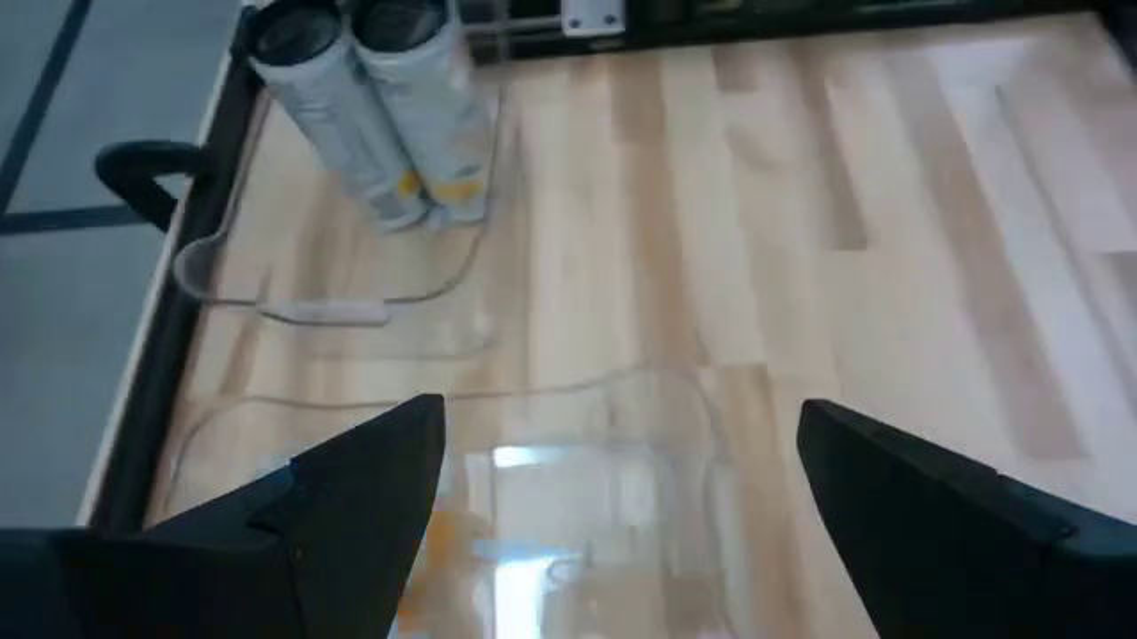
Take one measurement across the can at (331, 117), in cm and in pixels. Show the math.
True size ~ 4.6 cm
Opposite edges: (303, 132), (376, 96)
Size in the image = sqrt((376 - 303)**2 + (132 - 96)**2) = 81 px
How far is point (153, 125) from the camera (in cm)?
160.4
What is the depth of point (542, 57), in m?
0.48
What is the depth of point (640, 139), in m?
0.44
